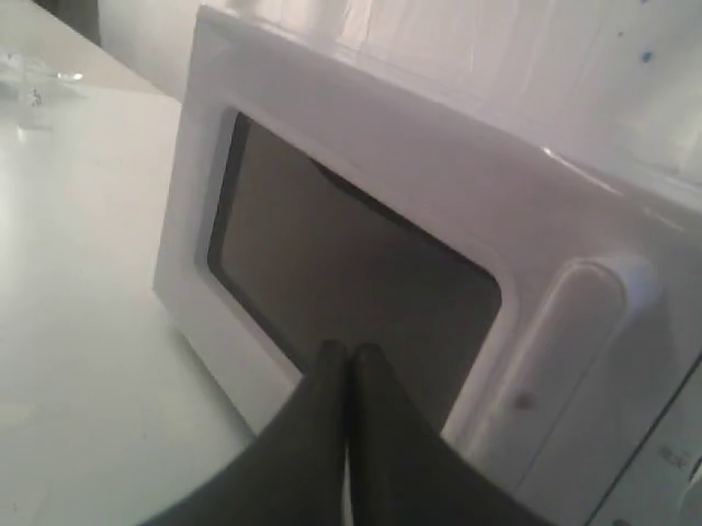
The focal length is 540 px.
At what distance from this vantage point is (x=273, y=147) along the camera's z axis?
0.310 metres

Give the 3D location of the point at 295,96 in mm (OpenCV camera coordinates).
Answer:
(-28, -71, 277)

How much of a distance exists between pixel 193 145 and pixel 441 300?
0.221m

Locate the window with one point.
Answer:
[351, 263]

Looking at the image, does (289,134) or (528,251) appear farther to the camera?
(289,134)

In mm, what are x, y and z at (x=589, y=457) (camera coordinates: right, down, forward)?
(73, 68, 167)

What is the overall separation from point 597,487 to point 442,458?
0.122 metres

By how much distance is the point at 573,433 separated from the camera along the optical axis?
0.167 metres

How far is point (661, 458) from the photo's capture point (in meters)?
0.158

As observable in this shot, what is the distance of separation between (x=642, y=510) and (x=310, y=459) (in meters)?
0.139

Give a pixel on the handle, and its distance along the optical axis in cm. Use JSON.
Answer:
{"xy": [570, 351], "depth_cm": 16.3}

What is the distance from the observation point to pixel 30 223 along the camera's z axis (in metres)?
0.500

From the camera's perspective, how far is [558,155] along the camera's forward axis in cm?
17.7

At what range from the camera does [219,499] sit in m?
0.062

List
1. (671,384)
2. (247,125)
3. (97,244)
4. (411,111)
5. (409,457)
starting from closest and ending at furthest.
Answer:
(409,457) → (671,384) → (411,111) → (247,125) → (97,244)

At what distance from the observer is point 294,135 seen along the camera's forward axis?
0.282 m

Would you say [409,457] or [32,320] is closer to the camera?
[409,457]

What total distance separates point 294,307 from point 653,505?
195 millimetres

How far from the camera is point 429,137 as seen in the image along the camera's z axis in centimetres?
21.4
